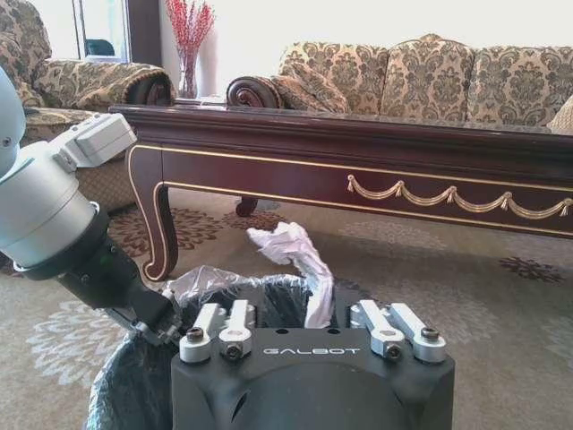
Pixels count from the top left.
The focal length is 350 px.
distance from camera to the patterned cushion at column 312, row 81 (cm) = 199.9
